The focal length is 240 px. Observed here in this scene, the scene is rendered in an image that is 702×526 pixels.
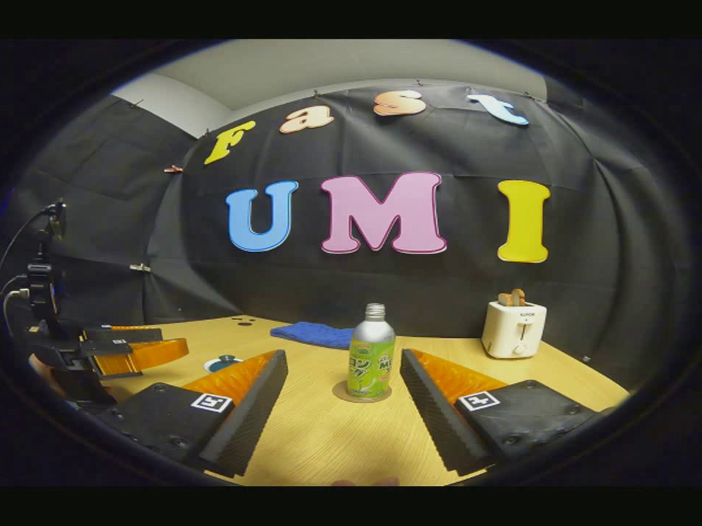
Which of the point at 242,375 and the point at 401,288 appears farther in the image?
the point at 401,288

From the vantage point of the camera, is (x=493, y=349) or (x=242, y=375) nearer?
(x=242, y=375)

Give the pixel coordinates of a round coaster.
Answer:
[341, 394]

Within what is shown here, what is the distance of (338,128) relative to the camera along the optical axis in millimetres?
883

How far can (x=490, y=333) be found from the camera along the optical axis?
577 mm

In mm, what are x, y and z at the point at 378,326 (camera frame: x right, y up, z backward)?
(44, -110, -357)

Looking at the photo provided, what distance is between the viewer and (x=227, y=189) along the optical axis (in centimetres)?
103.8

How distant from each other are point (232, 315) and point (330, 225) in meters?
0.671

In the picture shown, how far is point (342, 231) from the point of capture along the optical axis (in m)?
0.853

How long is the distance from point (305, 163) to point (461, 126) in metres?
0.656

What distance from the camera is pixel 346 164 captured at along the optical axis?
859 mm

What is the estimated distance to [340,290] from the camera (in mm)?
850

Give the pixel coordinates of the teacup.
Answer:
(224, 362)

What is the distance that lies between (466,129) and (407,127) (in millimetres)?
229

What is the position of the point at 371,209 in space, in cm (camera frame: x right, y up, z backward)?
(7.4, 21.3, -81.7)

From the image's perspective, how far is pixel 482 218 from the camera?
0.690 m

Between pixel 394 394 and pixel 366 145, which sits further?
pixel 366 145

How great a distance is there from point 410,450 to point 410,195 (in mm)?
783

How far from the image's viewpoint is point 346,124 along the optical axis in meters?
0.872

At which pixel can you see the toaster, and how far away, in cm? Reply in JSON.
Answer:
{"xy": [514, 327], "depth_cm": 47.0}
